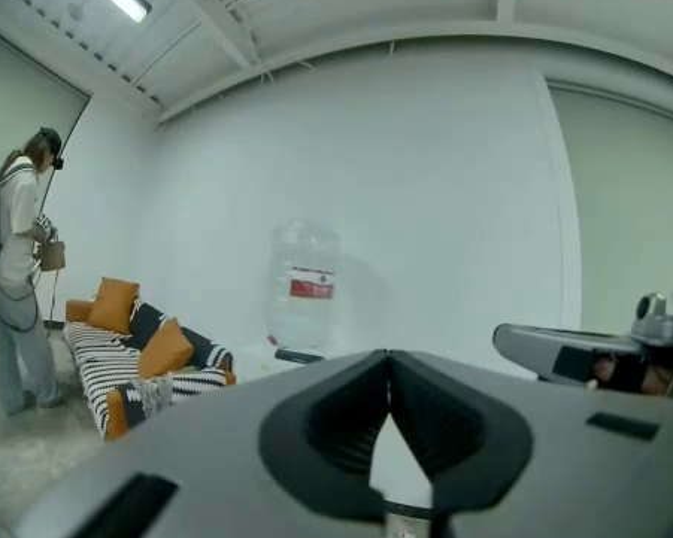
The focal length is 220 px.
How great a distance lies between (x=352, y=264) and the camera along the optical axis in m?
1.02

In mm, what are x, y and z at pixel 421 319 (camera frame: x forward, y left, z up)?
(861, -335, -212)

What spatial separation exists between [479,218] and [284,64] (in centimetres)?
185.7

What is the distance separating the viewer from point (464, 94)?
86.5cm

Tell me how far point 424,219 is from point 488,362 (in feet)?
2.15

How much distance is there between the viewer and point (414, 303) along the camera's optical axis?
0.88 m

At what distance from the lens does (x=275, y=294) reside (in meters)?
0.82

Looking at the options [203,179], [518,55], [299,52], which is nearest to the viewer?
[518,55]

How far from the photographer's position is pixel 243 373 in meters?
0.80

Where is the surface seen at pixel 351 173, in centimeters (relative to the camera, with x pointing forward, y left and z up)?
(109.4, -6.4, 48.9)

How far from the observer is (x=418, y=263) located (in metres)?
0.89

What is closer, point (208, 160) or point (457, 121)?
point (457, 121)

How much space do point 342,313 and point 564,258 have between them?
3.250 feet

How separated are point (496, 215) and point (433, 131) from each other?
1.759ft

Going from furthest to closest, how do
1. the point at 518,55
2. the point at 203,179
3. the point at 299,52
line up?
the point at 203,179, the point at 299,52, the point at 518,55

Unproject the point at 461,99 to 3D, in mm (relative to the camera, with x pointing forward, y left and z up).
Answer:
(870, -631, 913)

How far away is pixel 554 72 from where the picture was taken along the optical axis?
2.174ft

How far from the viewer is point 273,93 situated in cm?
154.1

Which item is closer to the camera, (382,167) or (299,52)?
(382,167)

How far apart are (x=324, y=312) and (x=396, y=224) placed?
0.48m

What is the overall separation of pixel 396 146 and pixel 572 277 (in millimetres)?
1023

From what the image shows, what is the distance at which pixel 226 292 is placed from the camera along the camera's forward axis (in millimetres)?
1381
